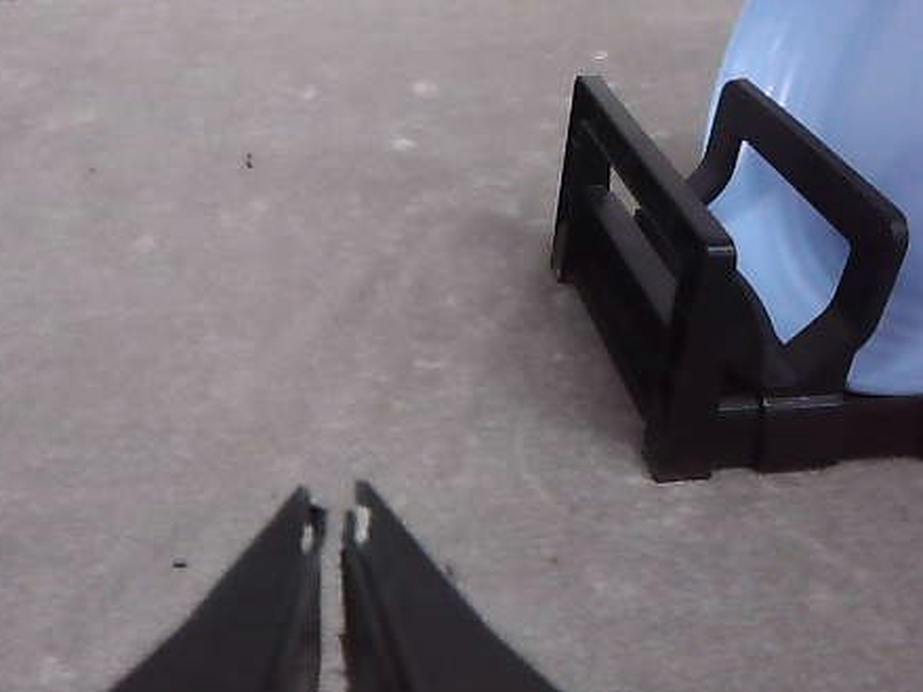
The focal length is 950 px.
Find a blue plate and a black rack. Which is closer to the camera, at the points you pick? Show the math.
Blue plate: at (858, 22), depth ≈ 34.2 cm
Black rack: at (732, 396), depth ≈ 27.8 cm
Comparison: 27.8 < 34.2
Answer: black rack
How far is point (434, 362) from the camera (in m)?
0.329
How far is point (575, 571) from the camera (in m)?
0.254
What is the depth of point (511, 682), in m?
0.079
